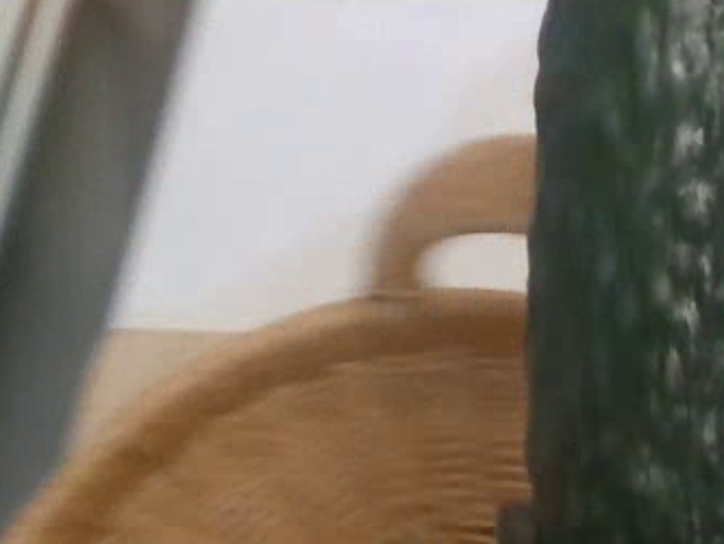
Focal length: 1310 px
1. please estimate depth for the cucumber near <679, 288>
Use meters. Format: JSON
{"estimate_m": 0.143}
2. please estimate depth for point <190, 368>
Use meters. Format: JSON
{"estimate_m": 0.364}
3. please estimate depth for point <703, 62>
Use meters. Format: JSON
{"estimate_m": 0.142}
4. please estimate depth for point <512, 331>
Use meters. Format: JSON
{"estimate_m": 0.346}
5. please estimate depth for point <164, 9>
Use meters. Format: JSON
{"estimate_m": 0.637}
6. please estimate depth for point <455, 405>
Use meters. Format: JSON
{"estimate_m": 0.365}
